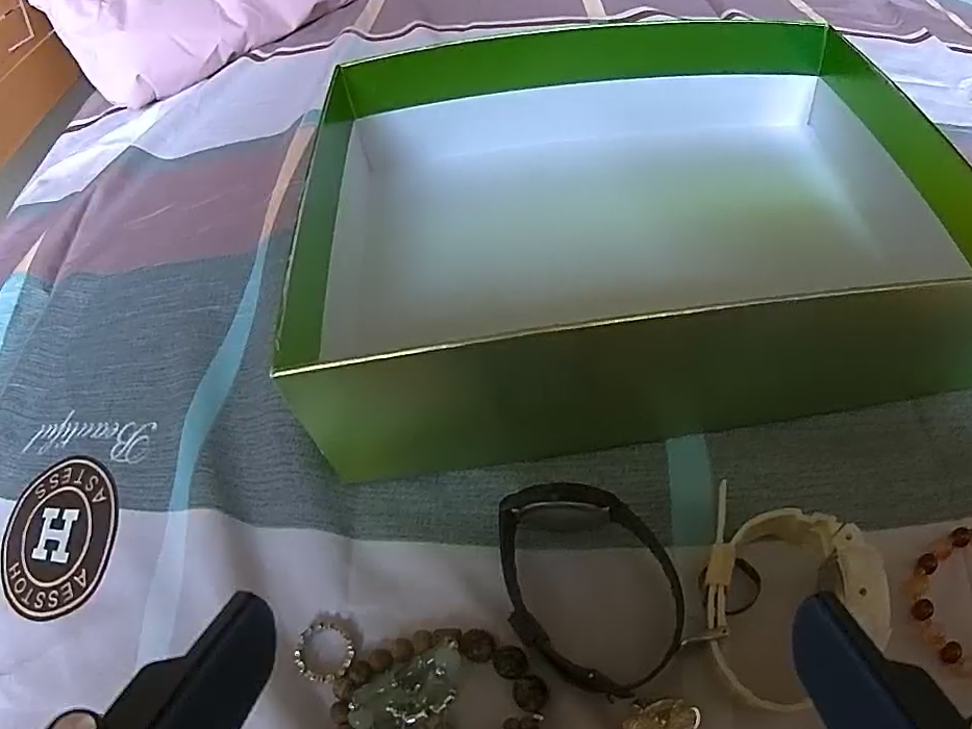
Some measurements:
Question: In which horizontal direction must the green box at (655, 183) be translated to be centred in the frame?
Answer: left

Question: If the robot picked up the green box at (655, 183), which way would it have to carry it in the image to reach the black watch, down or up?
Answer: down

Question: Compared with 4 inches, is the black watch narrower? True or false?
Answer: true

